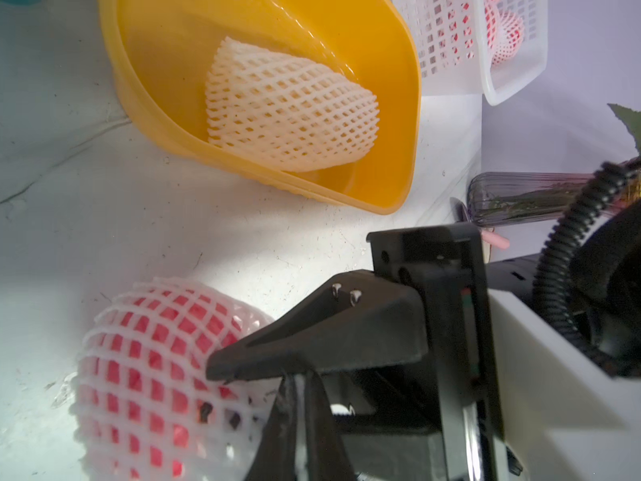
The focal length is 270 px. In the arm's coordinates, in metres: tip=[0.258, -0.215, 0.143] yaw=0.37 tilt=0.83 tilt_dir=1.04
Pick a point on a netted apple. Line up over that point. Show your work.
Netted apple: at (160, 374)
Spot straight below the gripper: (187, 315)
Gap right in the picture ~ -0.038 m
Gap up in the picture ~ 0.005 m, ignoring height (the point only appears below the landing spot because of the viewpoint)
Picture right, in the arm's axes = (cos(yaw), sin(yaw)) = (cos(0.37), sin(0.37)) = (0.932, 0.362)
Picture up, in the arm's axes = (-sin(yaw), cos(yaw)) = (-0.362, 0.932)
Move = gap right * picture right + gap up * picture up = -0.038 * (0.932, 0.362) + 0.005 * (-0.362, 0.932) = (-0.037, -0.009) m
New position = tip + move = (0.258, -0.215) + (-0.037, -0.009) = (0.221, -0.224) m
Length of the move = sqrt((-0.037)**2 + (-0.009)**2) = 0.038 m
Lined up already (within 0.02 m)? 0.038 >= 0.02, so no
